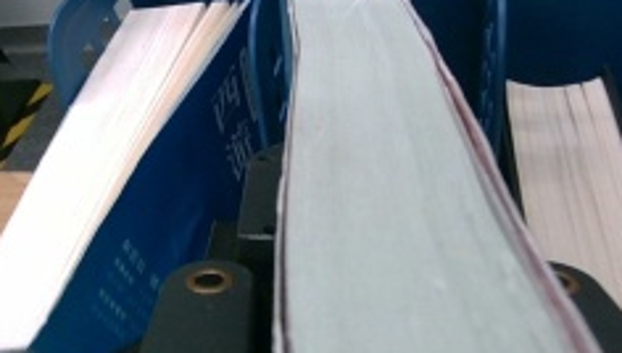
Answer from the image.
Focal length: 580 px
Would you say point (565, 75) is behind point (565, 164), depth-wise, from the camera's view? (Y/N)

Y.

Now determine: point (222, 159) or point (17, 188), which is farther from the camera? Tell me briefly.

Farther: point (17, 188)

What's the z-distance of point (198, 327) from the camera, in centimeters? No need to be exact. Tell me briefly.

Estimated at 7 centimeters.

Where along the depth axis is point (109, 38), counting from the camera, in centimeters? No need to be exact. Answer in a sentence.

It's about 25 centimeters away.

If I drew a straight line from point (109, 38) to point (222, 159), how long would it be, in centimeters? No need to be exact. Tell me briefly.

Approximately 7 centimeters.

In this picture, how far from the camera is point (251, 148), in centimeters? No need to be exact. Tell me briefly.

Roughly 30 centimeters.

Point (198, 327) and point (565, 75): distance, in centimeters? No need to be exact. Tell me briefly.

Estimated: 26 centimeters.

